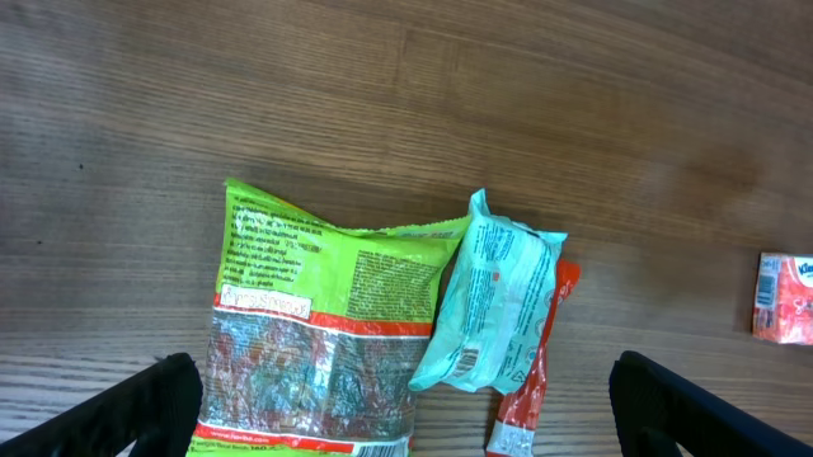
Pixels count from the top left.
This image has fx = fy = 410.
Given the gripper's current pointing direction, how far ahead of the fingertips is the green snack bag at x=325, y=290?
About 12.0 centimeters.
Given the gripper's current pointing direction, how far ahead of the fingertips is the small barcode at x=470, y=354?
About 11.7 centimeters.
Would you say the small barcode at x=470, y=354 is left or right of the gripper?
Right.
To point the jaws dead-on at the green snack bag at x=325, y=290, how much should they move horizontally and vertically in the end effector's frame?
Left: 4.5 centimeters / down: 5.9 centimeters.
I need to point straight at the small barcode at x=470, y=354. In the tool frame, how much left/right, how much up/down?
Right: 3.8 centimeters / down: 10.3 centimeters.
